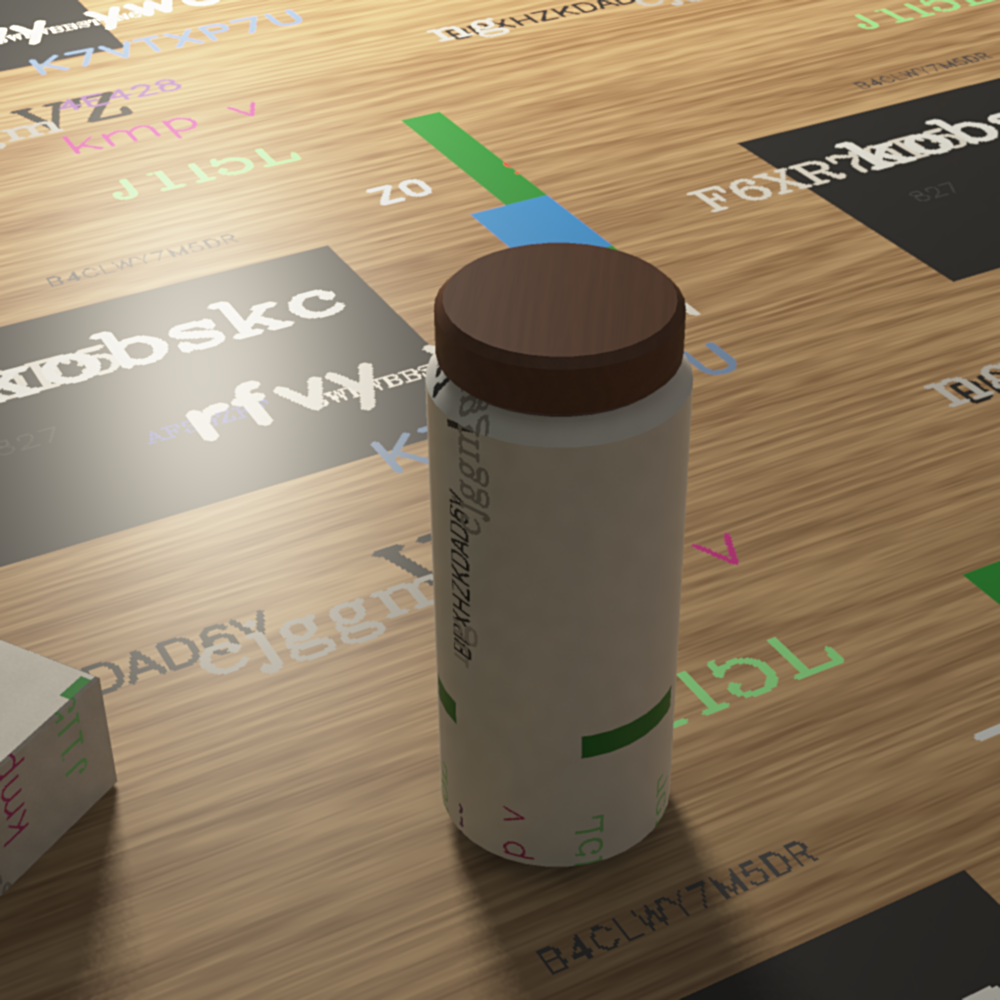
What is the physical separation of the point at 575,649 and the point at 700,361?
274 mm

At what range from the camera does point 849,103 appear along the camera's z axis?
880 mm

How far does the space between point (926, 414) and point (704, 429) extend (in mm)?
79

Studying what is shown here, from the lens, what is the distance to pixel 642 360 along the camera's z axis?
0.400 m

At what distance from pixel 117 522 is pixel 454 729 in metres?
0.188

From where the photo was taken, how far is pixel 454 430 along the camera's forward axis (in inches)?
16.29

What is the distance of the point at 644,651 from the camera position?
1.461 ft

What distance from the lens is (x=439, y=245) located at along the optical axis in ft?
2.516

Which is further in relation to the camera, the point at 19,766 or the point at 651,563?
the point at 19,766

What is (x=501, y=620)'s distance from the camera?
17.09 inches

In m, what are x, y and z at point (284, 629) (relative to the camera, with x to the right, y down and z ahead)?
(-0.064, 0.039, 0.564)

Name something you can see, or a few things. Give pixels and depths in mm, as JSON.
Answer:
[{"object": "jar", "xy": [557, 546], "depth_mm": 418}]

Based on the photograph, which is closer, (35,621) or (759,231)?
(35,621)

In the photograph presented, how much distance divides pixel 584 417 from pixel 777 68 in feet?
1.832

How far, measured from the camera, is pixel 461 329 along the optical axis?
0.405m

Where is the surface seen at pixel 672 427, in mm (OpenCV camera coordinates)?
(38, -16, 415)

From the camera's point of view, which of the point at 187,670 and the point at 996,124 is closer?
the point at 187,670

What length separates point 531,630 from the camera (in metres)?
0.433
